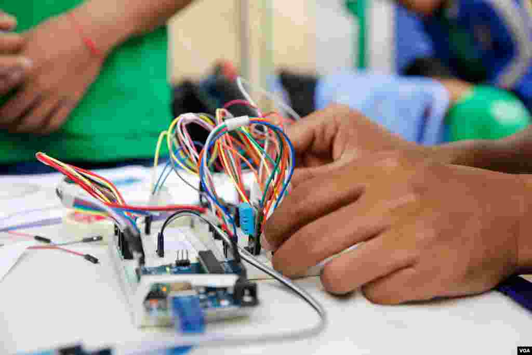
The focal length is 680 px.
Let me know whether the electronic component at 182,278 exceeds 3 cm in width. yes
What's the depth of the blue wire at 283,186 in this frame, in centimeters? 36.8 cm or so.
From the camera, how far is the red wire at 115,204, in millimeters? 345 mm.
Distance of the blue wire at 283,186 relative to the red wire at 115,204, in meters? The distance is about 0.090 m.
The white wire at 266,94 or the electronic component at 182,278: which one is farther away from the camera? The white wire is deeper.
